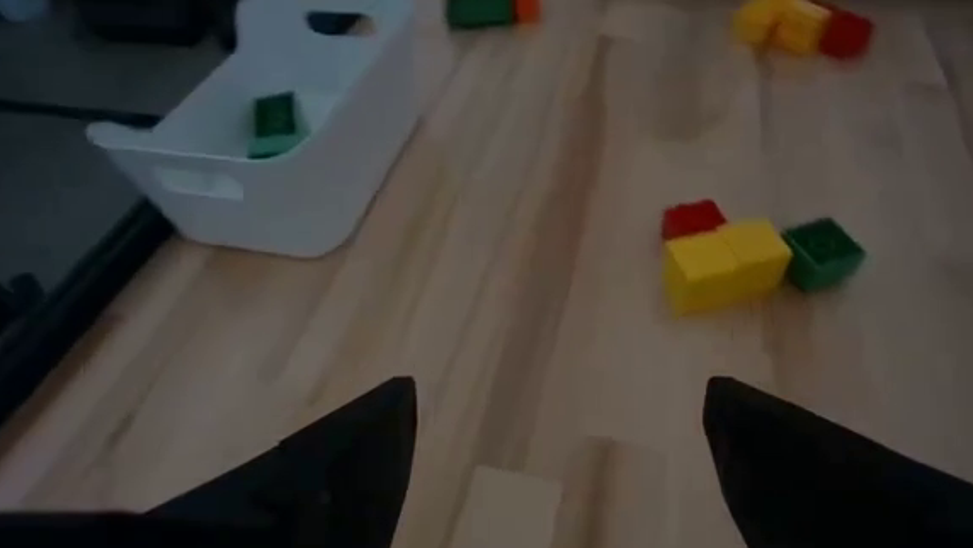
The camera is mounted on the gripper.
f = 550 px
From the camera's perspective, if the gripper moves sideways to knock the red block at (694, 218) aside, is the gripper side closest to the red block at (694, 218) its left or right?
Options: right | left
right
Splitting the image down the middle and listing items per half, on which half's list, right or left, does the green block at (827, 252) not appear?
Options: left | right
left
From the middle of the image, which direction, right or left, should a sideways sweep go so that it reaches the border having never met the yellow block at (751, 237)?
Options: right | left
left
